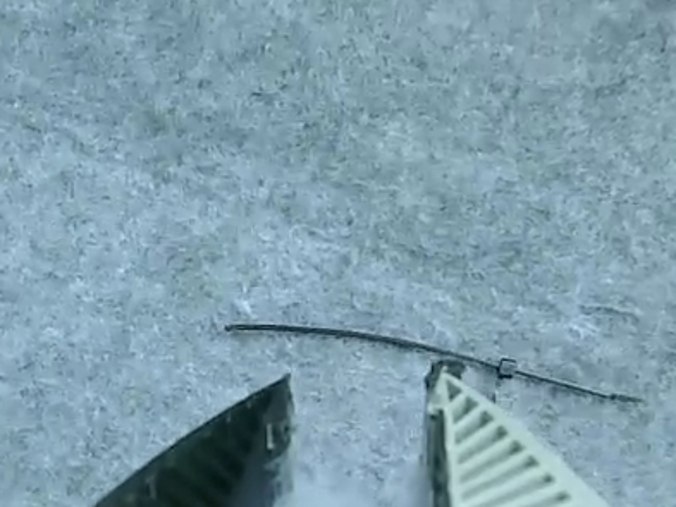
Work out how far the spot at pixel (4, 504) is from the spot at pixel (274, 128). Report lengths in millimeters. It comes to 136mm.
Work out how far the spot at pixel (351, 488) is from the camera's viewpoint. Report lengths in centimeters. Maybe 21.3cm.
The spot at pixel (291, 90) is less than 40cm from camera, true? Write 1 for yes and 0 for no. 1
